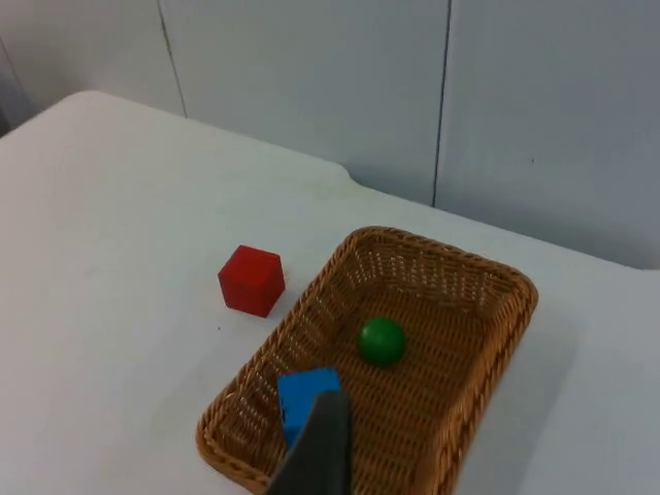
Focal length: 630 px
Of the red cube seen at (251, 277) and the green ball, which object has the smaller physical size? The green ball
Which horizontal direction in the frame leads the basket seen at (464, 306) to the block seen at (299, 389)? Left
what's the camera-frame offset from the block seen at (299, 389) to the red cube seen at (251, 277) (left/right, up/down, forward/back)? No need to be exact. 54 millimetres left / 86 millimetres up / 125 millimetres forward
